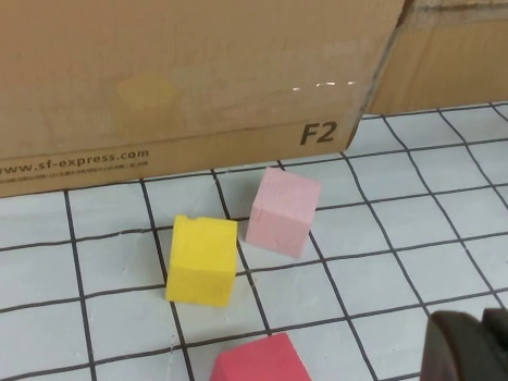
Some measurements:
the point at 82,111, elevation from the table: 7 cm
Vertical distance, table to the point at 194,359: 0 cm
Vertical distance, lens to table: 33 cm
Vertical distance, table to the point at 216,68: 10 cm
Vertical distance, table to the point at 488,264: 0 cm
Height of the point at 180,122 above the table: 5 cm
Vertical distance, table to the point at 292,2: 14 cm
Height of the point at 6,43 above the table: 13 cm
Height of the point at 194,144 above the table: 3 cm
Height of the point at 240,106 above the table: 6 cm
